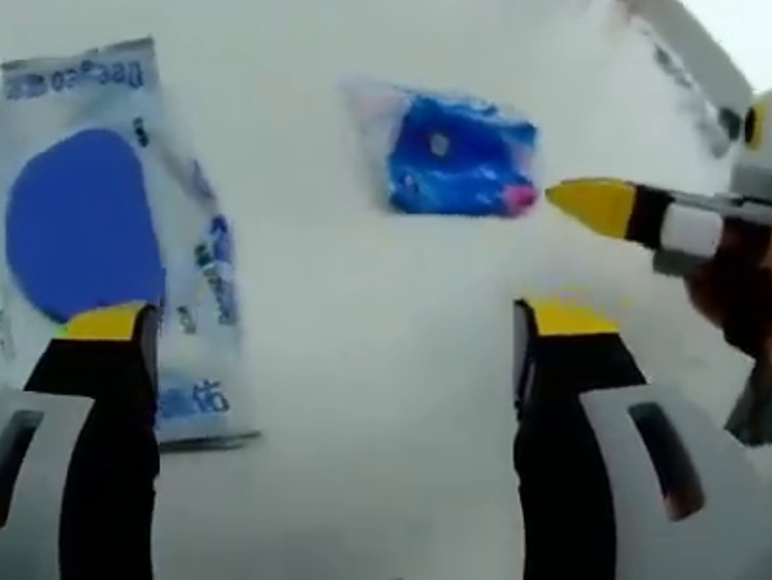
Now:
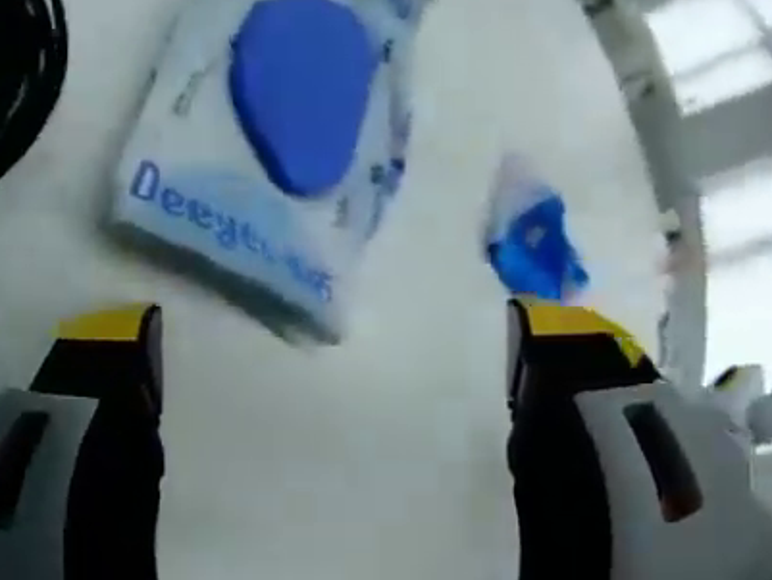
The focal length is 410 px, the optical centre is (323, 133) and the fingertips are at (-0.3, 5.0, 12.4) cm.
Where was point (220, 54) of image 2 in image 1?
[7, 279]
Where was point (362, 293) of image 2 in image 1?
[261, 366]
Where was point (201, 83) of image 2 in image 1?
[8, 317]
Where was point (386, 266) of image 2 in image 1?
[272, 318]
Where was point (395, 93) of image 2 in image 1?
[173, 162]
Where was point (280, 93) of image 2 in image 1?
[67, 268]
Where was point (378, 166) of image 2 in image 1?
[200, 246]
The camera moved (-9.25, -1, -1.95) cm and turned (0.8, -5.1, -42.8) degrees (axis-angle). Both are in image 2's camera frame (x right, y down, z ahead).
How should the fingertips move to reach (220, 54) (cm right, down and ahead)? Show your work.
Match in image 1: (7, 279)
Lens distortion: too large to triangulate
Estimated depth ≈ 16.3 cm
Right of the camera = (x - centre x) · depth / focal length = (220 - 323) · 16.3 / 410 = -4.1 cm
Down from the camera = (y - centre y) · depth / focal length = (54 - 133) · 16.3 / 410 = -3.1 cm
Offset = (right, down, depth) - fingertips = (-4.1, -3.1, 16.3) - (-0.3, 5.0, 12.4) = (-3.8, -8.1, 3.9) cm
Between the fingers? no
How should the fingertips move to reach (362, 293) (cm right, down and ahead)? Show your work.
Match in image 1: (261, 366)
Lens distortion: too large to triangulate
Estimated depth ≈ 18.6 cm
Right of the camera ≈ 1.9 cm
Down from the camera ≈ 7.7 cm
Offset = (right, down, depth) - fingertips = (1.9, 7.7, 18.6) - (-0.3, 5.0, 12.4) = (2.2, 2.7, 6.2) cm
Between the fingers? no
